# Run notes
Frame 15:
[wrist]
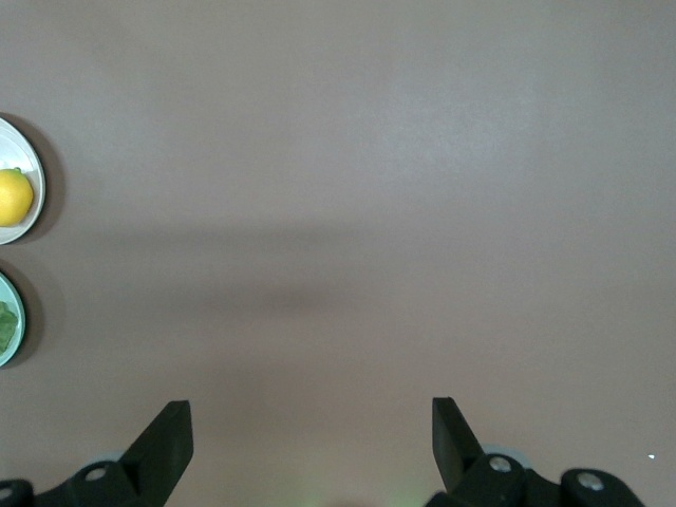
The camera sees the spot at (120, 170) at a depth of 607 millimetres.
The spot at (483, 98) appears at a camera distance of 559 millimetres.
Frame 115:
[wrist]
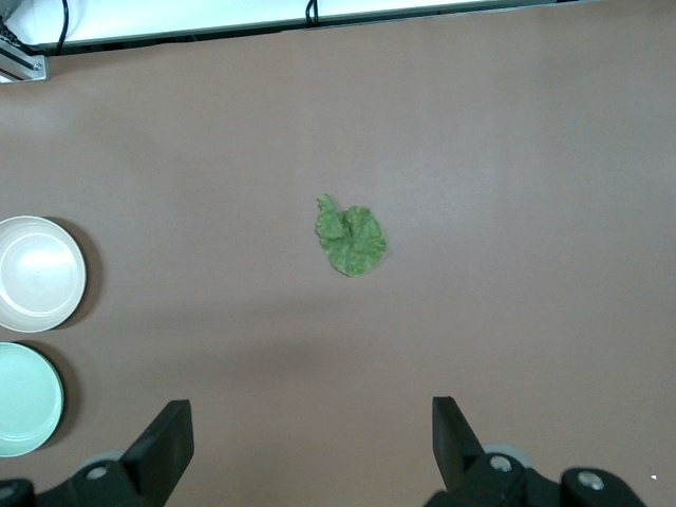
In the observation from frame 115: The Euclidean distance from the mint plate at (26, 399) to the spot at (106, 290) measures 232 millimetres.
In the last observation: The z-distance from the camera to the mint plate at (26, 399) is 704 millimetres.
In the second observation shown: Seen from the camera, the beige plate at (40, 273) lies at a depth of 701 millimetres.
